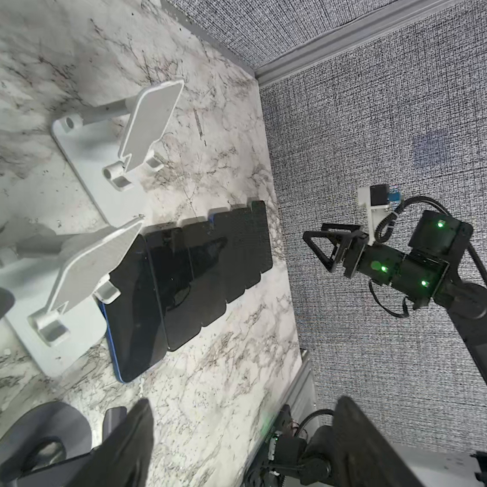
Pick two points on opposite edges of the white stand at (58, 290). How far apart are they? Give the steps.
Actual size ≈ 12.1 cm
Edge pixels: (10, 323), (133, 240)
Size in pixels = sqrt((133 - 10)^2 + (323 - 240)^2) = 148 px
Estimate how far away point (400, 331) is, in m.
0.727
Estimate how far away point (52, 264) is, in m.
0.256
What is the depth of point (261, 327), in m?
0.607
